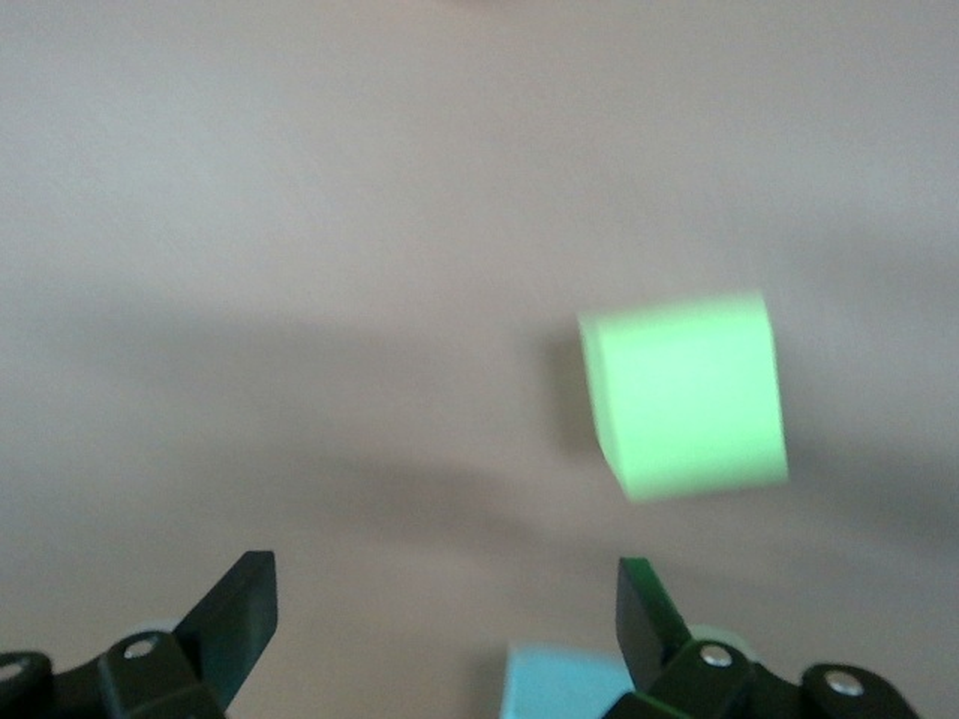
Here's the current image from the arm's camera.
**How far do the arm's fingertips sit from the light blue block @ column 555, row 682?
A) 34.7 cm
B) 7.4 cm
C) 16.0 cm
D) 3.4 cm**
C) 16.0 cm

